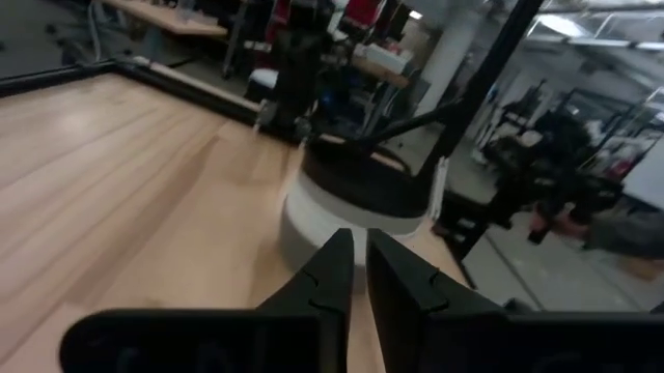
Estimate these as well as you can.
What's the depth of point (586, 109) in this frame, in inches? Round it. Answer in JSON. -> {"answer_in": 170}
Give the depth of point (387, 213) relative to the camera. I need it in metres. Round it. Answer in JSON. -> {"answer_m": 0.33}
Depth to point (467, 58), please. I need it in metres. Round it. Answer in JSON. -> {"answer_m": 4.49}
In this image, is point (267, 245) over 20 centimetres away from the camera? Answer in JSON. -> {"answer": true}
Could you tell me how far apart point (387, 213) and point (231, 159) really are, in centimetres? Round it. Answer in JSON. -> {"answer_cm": 33}
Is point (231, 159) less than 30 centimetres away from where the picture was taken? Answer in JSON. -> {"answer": false}
